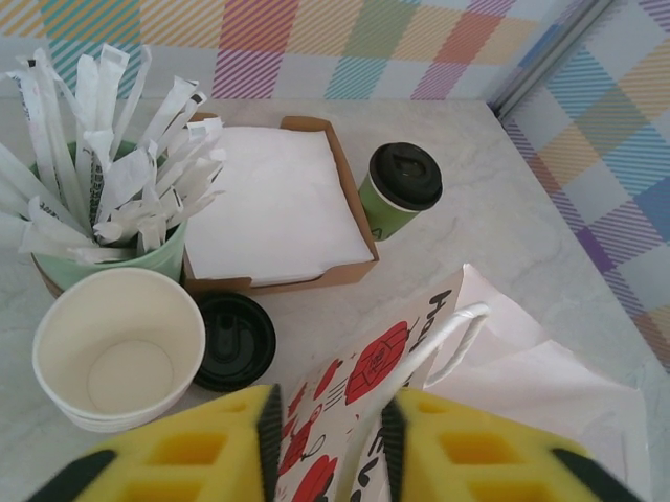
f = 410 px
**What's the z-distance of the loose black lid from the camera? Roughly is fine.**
Approximately 39 centimetres.

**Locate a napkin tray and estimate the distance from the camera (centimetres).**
277,199, 47 centimetres

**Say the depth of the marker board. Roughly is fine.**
I can't tell, because I don't see any marker board.

